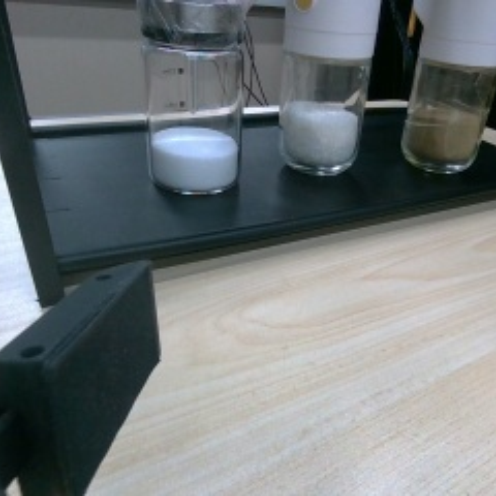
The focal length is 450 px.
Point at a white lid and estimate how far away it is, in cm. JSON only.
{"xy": [331, 25], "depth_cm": 26.4}
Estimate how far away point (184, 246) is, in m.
0.220
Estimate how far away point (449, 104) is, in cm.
31.7
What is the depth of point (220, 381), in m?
0.167
